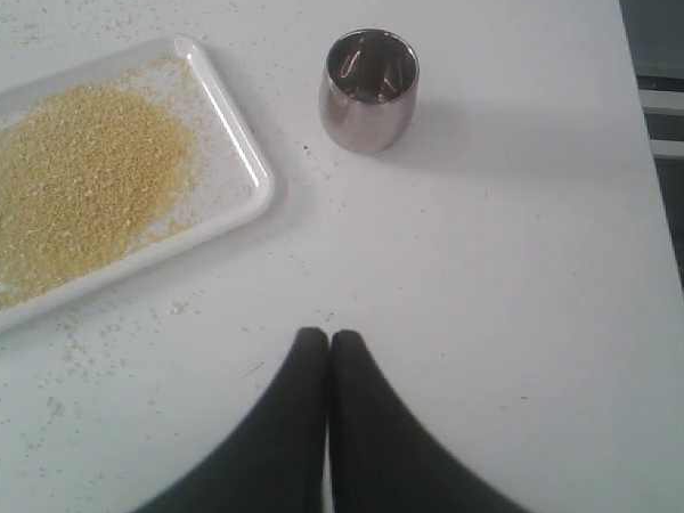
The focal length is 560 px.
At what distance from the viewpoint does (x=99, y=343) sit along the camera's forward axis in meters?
0.391

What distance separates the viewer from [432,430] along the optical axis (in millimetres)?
374

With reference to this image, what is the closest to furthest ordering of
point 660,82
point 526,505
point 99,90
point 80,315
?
point 526,505
point 80,315
point 99,90
point 660,82

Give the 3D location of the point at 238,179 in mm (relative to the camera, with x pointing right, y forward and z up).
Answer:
(-82, 445, 61)

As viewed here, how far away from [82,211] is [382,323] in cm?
24.2

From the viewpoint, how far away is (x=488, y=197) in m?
0.447

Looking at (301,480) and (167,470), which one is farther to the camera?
(167,470)

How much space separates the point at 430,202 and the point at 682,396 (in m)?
0.217

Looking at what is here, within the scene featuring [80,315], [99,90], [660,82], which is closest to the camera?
[80,315]

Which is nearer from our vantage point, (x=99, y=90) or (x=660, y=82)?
(x=99, y=90)

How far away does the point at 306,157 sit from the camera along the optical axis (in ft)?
1.501

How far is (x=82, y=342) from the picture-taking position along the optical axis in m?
0.391

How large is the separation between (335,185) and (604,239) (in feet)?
0.692

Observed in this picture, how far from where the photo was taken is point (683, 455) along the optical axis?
0.372 metres

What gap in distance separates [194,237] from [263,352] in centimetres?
10.2

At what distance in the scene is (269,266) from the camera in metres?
0.417

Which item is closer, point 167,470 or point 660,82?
point 167,470

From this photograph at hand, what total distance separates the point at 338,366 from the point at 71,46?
20.15 inches

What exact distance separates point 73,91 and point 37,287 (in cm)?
17.8

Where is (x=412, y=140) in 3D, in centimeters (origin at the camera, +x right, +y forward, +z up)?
(5.9, 46.7, 9.7)

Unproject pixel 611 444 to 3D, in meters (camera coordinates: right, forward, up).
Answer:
(0.175, 0.373, -0.121)

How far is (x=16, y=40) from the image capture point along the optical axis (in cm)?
50.0

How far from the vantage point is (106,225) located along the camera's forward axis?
16.67 inches
